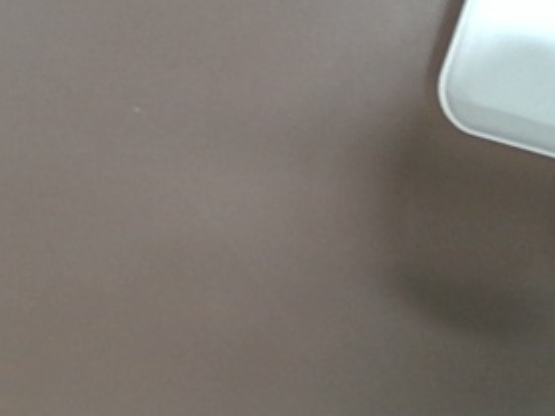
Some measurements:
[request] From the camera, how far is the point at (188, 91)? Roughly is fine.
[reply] It's roughly 20 inches from the lens.
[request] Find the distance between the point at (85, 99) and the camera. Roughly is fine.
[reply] Maybe 19 inches.
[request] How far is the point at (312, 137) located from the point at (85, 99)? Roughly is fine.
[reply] Best guess: 6 inches.
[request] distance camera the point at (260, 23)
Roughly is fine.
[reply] 20 inches.
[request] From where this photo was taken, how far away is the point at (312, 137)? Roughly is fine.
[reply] It's about 21 inches away.
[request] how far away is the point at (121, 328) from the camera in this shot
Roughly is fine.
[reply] I'd say 21 inches.
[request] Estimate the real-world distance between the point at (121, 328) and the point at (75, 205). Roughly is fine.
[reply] The distance is about 4 inches.
